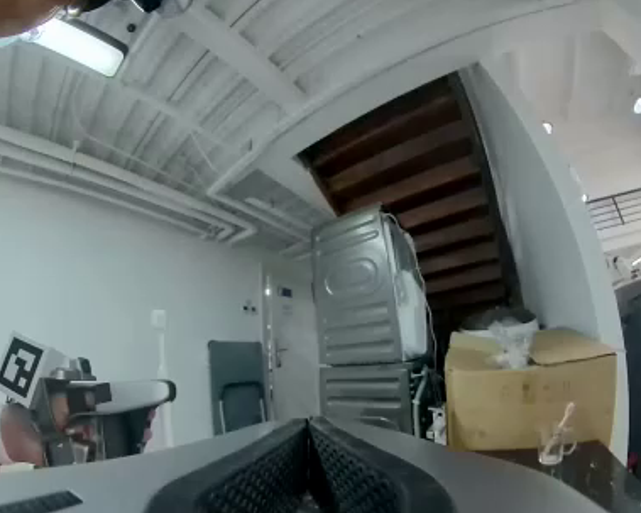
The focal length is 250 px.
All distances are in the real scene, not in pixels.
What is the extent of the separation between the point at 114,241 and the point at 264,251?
177.2cm

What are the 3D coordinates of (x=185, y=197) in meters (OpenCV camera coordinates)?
(-1.193, -0.546, 2.109)

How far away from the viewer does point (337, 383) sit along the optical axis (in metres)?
1.232

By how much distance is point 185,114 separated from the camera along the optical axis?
65.78 inches

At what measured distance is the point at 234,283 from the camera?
2738 millimetres

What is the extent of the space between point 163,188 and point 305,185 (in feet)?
4.007

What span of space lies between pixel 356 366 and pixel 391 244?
0.658 meters

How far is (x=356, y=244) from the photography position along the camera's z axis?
55.40 inches

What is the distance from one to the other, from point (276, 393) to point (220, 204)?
2169 millimetres

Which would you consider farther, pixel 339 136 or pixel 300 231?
pixel 300 231

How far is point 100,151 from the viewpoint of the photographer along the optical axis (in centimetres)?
173.6

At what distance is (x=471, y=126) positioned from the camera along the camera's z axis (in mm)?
1600

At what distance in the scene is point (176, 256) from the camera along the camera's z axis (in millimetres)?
2308

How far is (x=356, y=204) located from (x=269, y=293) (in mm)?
1558

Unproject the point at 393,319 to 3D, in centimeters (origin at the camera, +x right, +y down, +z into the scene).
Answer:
(35.2, 29.8, 117.6)

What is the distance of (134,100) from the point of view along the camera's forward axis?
1458mm

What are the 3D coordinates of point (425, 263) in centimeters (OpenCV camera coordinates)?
(105.8, 5.5, 247.6)

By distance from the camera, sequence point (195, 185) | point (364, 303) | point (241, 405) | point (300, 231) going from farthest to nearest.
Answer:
1. point (300, 231)
2. point (195, 185)
3. point (241, 405)
4. point (364, 303)

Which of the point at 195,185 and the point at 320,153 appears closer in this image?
the point at 320,153

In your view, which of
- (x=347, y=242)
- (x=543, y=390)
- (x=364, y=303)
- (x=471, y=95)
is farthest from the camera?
(x=471, y=95)

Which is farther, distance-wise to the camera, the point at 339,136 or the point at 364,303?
the point at 339,136

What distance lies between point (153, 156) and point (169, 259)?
954 mm

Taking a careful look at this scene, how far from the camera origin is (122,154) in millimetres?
1753
